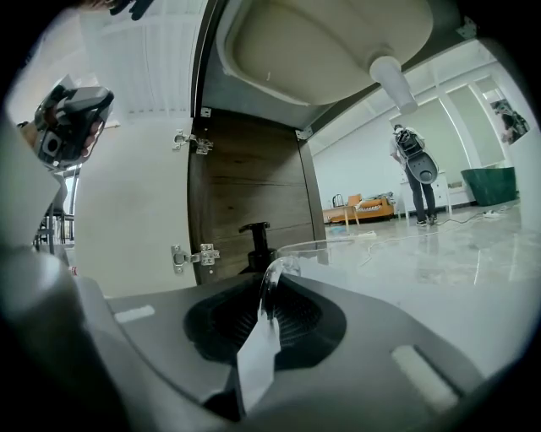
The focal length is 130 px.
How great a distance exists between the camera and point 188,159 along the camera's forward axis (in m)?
0.270

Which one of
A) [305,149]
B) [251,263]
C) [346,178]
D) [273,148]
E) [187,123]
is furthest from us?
[346,178]

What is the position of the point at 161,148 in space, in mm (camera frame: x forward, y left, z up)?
(237, 265, 154)

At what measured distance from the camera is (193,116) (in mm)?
275

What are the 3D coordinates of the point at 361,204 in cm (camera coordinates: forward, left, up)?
(275.2, -224.9, 15.0)

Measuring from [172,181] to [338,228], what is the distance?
115.72 inches

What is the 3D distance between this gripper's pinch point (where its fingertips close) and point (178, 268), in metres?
0.235

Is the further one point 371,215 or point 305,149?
point 371,215

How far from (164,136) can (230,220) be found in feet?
0.934

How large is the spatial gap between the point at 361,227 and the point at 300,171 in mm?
2493

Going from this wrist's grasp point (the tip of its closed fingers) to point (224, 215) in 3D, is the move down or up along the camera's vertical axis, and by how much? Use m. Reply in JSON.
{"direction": "up", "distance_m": 0.041}

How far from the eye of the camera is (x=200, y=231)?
0.915 ft

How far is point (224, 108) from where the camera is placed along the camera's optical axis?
1.127ft

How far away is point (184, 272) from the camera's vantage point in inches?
9.04

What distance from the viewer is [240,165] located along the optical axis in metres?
0.357

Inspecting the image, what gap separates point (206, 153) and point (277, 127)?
306mm

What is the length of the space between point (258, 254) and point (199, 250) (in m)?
0.175

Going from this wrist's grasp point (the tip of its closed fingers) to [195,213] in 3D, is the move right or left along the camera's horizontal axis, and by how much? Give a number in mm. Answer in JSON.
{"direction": "left", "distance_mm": 171}

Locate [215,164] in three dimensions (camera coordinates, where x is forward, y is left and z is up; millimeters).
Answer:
(320, 148, 127)

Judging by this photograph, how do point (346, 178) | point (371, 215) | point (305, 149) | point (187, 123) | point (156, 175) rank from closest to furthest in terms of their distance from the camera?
point (156, 175) → point (187, 123) → point (305, 149) → point (371, 215) → point (346, 178)

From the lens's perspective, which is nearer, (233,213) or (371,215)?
(233,213)

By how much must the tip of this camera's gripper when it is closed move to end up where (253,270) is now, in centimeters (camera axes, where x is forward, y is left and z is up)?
(7.5, 1.9, -3.8)

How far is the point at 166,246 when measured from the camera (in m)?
0.222

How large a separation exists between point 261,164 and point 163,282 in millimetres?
411

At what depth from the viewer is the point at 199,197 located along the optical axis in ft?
0.945

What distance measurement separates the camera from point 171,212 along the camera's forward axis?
9.31 inches

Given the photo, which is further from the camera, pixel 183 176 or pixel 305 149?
pixel 305 149
